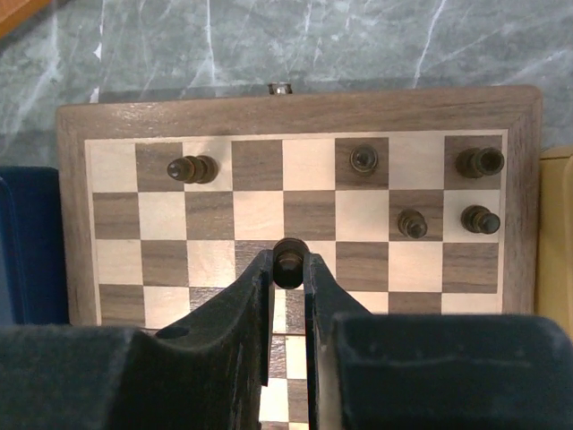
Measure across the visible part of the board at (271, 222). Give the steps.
Real span ~ 28.6 cm
Endpoints: (66, 232), (536, 210)
Apparent span = sqrt((536 - 66)**2 + (232 - 210)**2) = 471 px
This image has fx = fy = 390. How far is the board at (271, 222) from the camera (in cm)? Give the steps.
Depth = focal length * real span / apparent span = 390 * 28.6 / 471 = 23.7 cm
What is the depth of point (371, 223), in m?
0.227
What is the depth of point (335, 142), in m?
0.224
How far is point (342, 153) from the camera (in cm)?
22.4
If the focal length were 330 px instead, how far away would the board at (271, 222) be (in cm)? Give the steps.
Depth = focal length * real span / apparent span = 330 * 28.6 / 471 = 20.0 cm
